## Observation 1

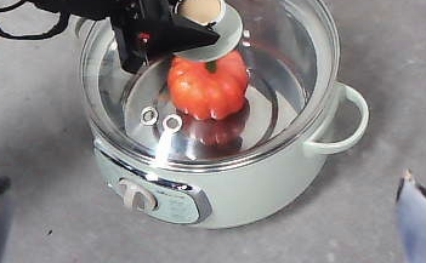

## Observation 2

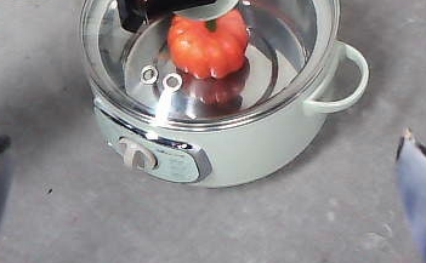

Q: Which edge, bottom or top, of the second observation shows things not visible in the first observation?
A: bottom
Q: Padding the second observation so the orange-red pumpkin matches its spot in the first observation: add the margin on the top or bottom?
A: top
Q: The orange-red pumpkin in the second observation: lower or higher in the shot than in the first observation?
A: higher
